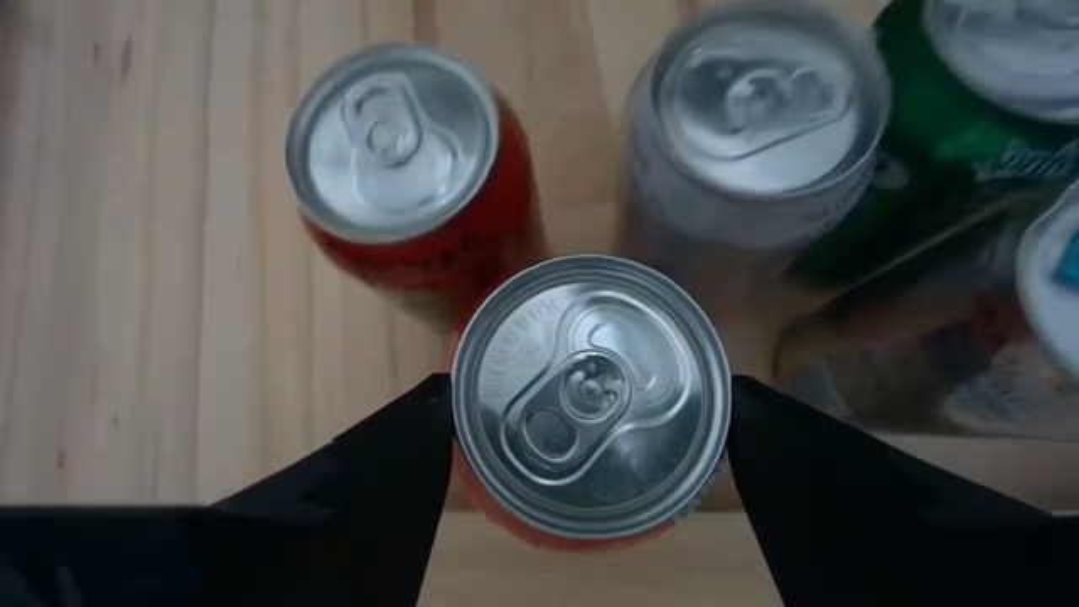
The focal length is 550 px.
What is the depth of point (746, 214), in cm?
13.0
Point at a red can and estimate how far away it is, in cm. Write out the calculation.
Pixel: (407, 149)
Edge pixels: (324, 250), (507, 106)
Span in pixels = sqrt((507 - 324)^2 + (250 - 106)^2) = 233 px
Physical span: about 5.9 cm
Distance = focal length * physical span / span in pixels = 550 * 5.9 / 233 = 13.9 cm
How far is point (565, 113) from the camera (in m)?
0.269
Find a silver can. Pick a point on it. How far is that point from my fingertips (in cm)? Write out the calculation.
Where the fingertips would meet: pixel (594, 404), depth: about 11.0 cm
Silver can: pixel (594, 371), depth: about 10.8 cm
Forward = object depth - fingertip depth = 10.8 - 11.0 = -0.2 cm
Right of the fingertips: about 0.0 cm
Down from the fingertips: about -0.7 cm
Total distance = sqrt(forward^2 + right^2 + down^2) = sqrt((-0.2)^2 + 0.0^2 + (-0.7)^2) = 0.7 cm
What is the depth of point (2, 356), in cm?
26.6
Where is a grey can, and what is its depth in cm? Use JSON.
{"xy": [938, 353], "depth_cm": 12.5}
